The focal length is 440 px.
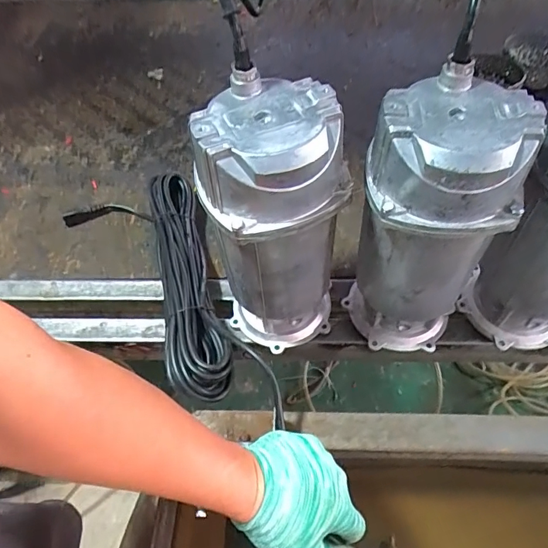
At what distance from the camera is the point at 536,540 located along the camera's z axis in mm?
565

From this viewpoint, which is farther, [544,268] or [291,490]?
[544,268]

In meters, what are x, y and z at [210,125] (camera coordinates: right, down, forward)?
(-0.049, -0.116, 0.347)

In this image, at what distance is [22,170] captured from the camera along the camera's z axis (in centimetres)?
80.1

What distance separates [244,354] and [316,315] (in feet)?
0.37

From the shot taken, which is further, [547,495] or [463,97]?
[547,495]

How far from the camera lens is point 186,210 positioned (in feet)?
2.15

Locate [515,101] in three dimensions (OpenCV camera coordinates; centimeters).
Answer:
(19.0, -13.6, 34.6)

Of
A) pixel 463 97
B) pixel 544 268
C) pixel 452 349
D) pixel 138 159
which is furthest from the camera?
pixel 138 159

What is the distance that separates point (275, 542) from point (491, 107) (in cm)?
39.7

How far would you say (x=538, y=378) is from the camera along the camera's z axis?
1.30 metres

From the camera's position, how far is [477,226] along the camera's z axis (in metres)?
0.35

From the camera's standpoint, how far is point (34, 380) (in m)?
0.23

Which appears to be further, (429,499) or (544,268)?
(429,499)

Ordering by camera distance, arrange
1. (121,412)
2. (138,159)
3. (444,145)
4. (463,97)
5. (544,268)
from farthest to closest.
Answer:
(138,159) → (544,268) → (463,97) → (444,145) → (121,412)

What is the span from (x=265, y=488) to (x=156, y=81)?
861mm

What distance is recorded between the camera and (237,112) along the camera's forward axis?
35.2 cm

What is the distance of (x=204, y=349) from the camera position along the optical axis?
0.53 m

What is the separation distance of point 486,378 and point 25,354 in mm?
1372

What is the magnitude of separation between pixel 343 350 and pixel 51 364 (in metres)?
0.40

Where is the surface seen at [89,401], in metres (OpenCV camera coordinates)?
(-0.103, 0.072, 0.249)

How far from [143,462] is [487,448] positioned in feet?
1.24

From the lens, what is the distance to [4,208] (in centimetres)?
74.6
